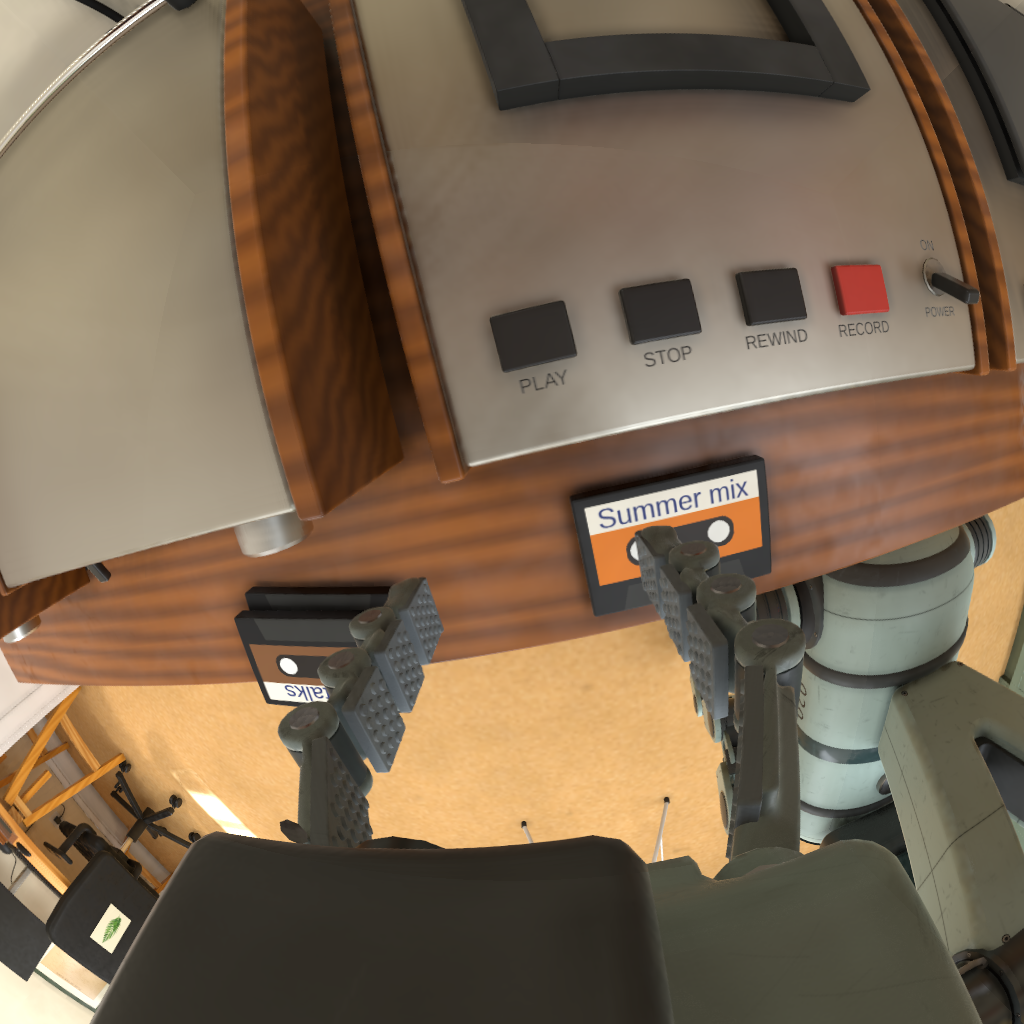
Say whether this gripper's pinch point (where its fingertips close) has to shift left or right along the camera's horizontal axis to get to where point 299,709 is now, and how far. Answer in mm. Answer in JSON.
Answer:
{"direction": "left", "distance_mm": 57}

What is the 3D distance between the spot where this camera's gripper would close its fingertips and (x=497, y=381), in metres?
0.076

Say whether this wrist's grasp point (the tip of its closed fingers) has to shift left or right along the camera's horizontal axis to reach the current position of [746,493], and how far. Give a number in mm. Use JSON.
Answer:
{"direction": "right", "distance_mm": 108}

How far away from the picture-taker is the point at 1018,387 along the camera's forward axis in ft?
0.611

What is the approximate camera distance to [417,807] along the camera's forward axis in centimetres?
134.0

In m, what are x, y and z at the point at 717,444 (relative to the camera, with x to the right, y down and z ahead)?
(0.102, -0.034, 0.216)

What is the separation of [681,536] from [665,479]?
30mm

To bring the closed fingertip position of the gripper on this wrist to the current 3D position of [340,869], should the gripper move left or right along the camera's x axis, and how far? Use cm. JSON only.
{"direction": "left", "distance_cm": 1.7}

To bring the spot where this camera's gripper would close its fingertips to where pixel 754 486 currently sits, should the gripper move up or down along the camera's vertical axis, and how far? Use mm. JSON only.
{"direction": "up", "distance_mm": 42}

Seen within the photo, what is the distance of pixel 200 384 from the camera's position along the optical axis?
4.80 inches

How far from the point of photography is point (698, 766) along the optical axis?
1.235m

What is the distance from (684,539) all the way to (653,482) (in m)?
0.034

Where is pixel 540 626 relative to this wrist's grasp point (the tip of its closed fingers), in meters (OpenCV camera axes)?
(0.008, 0.033, 0.103)

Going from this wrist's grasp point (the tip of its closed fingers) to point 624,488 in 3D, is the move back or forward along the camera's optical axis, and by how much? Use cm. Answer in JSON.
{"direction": "forward", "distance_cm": 6.9}

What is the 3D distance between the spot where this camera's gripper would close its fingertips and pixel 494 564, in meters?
0.095

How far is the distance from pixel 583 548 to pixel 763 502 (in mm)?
95

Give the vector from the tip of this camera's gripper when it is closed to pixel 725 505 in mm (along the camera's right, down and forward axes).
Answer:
(97, -32, 67)

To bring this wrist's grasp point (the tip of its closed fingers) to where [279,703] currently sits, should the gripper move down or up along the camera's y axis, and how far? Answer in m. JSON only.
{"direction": "down", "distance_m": 0.090}

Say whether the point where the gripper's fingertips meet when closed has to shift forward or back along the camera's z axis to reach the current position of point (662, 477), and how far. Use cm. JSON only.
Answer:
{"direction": "forward", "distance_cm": 7.0}

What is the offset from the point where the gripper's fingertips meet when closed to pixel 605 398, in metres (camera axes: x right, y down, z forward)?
(0.025, -0.069, 0.011)
